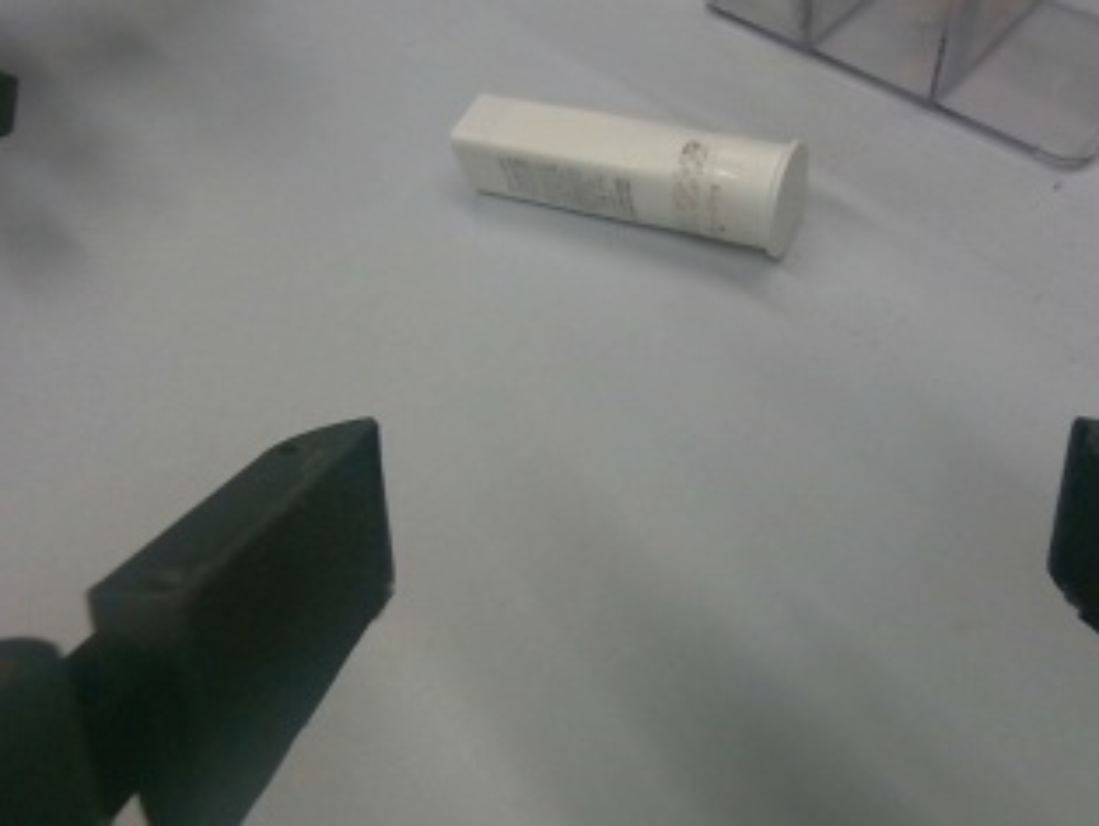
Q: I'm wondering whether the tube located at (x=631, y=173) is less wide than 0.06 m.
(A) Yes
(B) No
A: A
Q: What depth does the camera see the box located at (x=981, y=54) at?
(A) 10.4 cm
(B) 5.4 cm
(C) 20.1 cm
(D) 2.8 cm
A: C
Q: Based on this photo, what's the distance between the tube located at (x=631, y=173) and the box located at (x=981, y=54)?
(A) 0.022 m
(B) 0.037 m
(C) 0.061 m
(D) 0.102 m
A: D
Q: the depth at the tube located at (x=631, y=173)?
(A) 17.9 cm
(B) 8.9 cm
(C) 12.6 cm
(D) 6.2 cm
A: A
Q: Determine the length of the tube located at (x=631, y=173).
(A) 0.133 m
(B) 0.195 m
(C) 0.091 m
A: C
